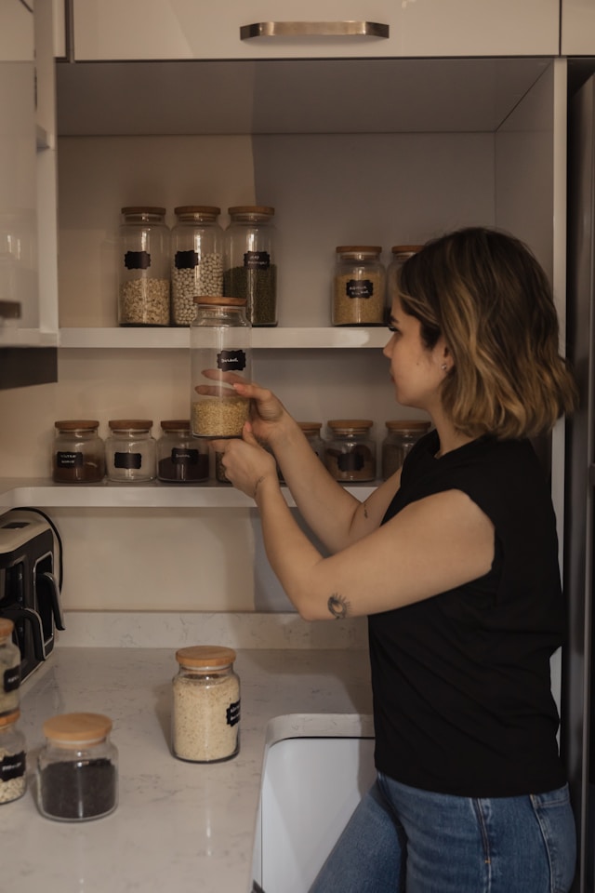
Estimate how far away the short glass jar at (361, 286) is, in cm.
197.9
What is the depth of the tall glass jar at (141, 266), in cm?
197.8
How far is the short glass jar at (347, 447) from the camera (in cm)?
201.4
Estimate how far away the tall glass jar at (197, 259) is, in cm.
195.6
